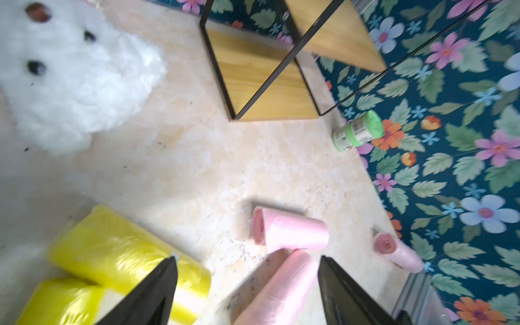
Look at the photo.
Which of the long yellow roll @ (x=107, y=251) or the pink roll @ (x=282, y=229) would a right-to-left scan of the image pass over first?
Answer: the pink roll
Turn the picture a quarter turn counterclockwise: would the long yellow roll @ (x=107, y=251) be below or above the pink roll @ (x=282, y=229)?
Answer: below
